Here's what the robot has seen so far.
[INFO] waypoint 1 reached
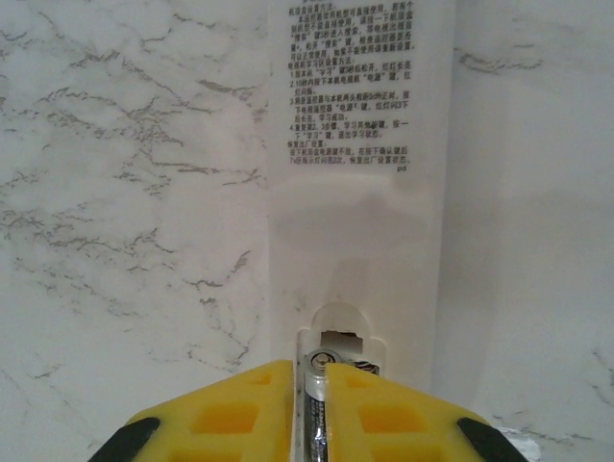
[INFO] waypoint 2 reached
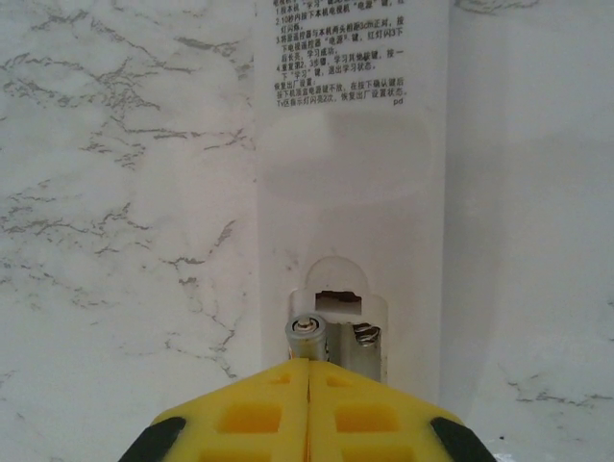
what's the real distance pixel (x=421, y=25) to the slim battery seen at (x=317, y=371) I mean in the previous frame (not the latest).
~3.5 in
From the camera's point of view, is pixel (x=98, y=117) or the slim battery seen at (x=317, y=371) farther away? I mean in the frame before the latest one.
Pixel (x=98, y=117) is farther.
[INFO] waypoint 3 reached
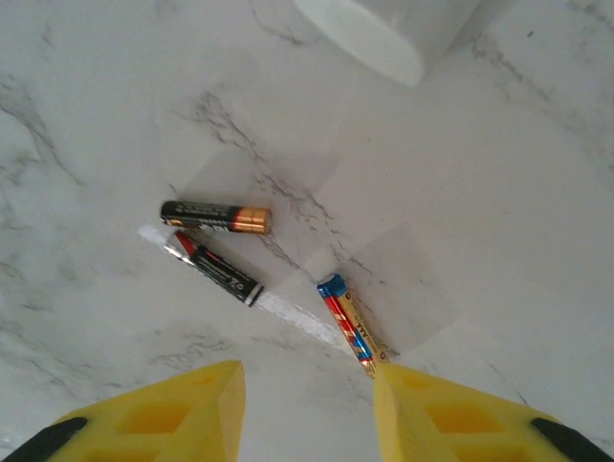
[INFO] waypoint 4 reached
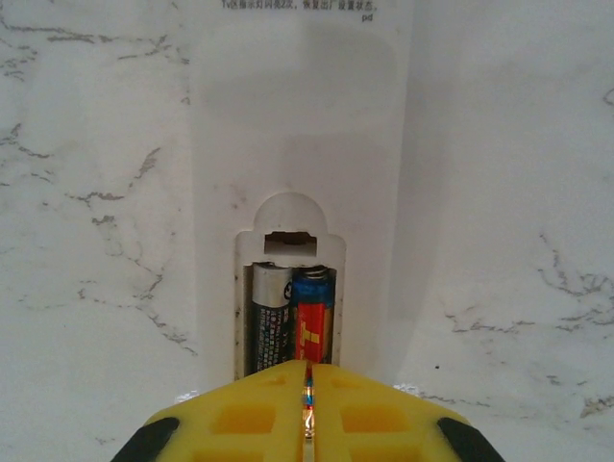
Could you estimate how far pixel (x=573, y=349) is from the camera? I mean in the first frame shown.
Its depth is about 4.1 in.
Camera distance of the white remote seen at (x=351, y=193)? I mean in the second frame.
Looks like 3.5 in.
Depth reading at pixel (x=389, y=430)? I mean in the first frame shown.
Close to 2.8 in.
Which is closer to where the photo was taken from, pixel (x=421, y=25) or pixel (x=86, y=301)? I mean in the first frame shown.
Pixel (x=421, y=25), I think.
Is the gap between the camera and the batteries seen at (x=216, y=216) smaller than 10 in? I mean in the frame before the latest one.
Yep.
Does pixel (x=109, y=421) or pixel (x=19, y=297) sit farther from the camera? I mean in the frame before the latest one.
Pixel (x=19, y=297) is the more distant one.
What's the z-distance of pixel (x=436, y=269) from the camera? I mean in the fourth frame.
Maybe 4.1 in.
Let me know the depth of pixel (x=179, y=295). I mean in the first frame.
Maybe 5.7 in.
